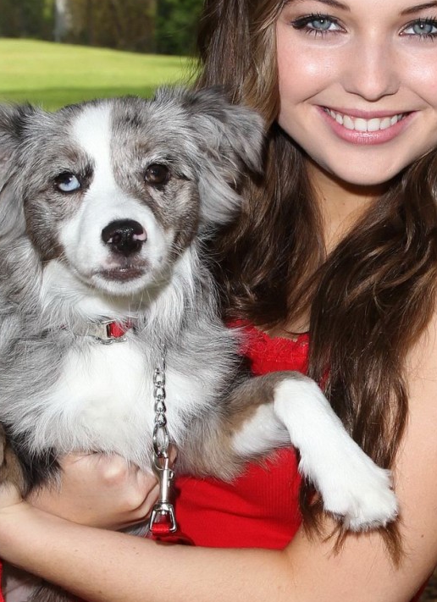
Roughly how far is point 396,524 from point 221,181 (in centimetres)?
128

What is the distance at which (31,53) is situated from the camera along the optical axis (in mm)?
45934

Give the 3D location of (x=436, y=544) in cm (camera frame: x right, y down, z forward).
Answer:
(36, 40, 221)

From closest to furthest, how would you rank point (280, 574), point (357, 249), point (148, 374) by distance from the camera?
point (280, 574), point (357, 249), point (148, 374)

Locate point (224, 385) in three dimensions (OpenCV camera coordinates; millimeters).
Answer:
(12, 192, 3109)

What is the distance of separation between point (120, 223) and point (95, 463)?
20.7 inches

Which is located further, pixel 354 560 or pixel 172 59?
pixel 172 59

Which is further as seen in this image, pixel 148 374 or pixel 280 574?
pixel 148 374

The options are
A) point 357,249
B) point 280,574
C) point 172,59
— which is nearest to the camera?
point 280,574

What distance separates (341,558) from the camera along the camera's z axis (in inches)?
83.5

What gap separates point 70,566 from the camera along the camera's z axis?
222cm

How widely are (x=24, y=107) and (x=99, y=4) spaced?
50.2 metres

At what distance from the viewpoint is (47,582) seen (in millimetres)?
2994

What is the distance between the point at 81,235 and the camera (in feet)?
9.76

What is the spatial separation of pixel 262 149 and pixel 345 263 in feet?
1.59

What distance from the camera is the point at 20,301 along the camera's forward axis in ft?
10.7

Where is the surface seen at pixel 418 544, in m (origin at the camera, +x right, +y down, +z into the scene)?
(0.32, 0.39, 2.19)

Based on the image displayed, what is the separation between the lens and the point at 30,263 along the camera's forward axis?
3.23 m

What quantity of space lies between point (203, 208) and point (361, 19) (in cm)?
99

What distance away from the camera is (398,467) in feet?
7.32

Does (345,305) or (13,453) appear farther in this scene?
(13,453)

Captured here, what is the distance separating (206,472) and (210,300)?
0.54 m

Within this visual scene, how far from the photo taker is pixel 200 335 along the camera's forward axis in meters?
3.20
